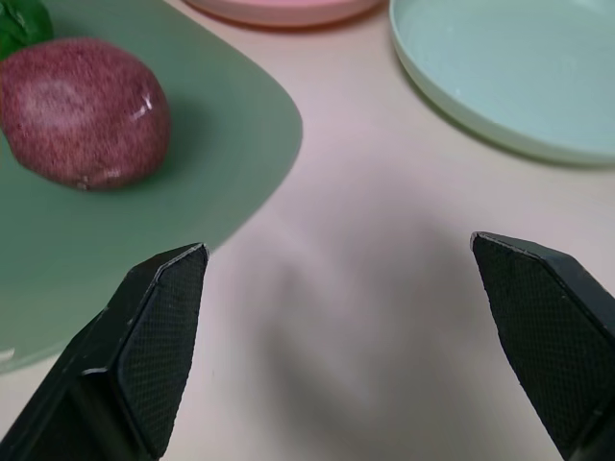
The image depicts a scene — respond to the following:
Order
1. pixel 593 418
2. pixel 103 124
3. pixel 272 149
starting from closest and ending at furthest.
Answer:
pixel 593 418 → pixel 103 124 → pixel 272 149

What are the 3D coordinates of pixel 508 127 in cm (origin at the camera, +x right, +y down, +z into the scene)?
(10.5, -5.2, 19.2)

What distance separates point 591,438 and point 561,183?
0.168 metres

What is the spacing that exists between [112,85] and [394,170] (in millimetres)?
131

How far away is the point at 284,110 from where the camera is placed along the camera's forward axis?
20.7 cm

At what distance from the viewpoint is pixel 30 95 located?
0.439 ft

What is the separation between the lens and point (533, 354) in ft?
0.247

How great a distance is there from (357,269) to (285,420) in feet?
0.219

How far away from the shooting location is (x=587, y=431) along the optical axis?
0.062 m

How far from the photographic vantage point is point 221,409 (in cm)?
13.4

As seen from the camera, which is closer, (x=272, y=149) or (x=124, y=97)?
(x=124, y=97)

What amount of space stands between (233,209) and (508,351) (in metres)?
0.124

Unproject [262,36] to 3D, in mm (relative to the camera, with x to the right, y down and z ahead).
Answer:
(-25, -124, 241)

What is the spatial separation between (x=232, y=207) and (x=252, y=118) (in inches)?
2.25

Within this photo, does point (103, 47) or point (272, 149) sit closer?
point (103, 47)

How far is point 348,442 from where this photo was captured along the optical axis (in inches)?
5.19

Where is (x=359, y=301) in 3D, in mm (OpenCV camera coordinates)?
(24, 30, 158)

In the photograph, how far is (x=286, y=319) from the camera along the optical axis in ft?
0.501

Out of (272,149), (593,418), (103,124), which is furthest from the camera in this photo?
(272,149)

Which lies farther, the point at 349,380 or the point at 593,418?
the point at 349,380

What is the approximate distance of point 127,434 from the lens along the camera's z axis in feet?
0.200

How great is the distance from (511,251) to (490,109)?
15.8 cm

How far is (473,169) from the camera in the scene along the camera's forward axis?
195mm
